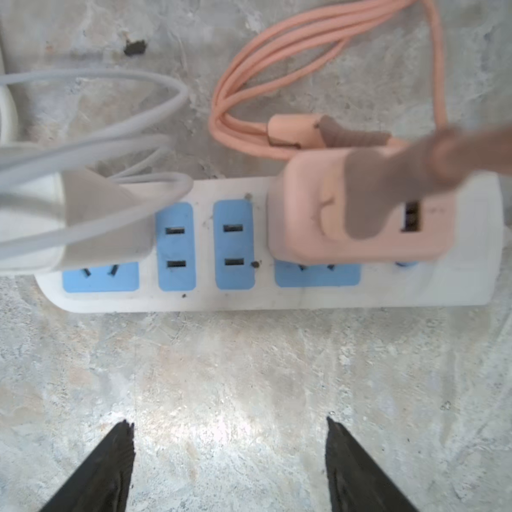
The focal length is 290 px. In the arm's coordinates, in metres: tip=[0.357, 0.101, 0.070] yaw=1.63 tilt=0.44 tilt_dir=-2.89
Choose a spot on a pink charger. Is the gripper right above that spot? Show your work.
Pink charger: pixel (342, 216)
Going straight down, the gripper lands at: (233, 373)
Error right in the picture ≈ 0.029 m
Error up in the picture ≈ 0.063 m
Picture right, in the arm's axes = (cos(yaw), sin(yaw)) = (cos(1.63), sin(1.63)) = (-0.059, 0.998)
Picture up, in the arm's axes = (-sin(yaw), cos(yaw)) = (-0.998, -0.059)
Move = error right * picture right + error up * picture up = 0.029 * (-0.059, 0.998) + 0.063 * (-0.998, -0.059) = (-0.065, 0.025) m
Goal = tip + move = (0.357, 0.101) + (-0.065, 0.025) = (0.292, 0.126) m
Distance to move = sqrt((-0.065)^2 + 0.025^2) = 0.070 m
Lined up (within 0.02 m)? 0.070 >= 0.02, so no
